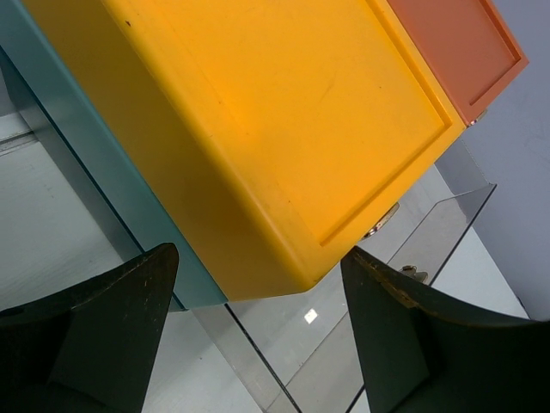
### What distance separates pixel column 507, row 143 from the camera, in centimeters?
It's about 56.7 centimeters away.

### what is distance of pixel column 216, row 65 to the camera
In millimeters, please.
129 millimeters, roughly.

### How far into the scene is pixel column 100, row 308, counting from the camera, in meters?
0.084 meters or so.

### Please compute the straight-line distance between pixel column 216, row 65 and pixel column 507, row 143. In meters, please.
Roughly 0.613 meters.

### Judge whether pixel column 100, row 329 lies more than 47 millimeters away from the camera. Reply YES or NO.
YES.

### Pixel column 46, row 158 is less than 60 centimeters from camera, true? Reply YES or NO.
YES.

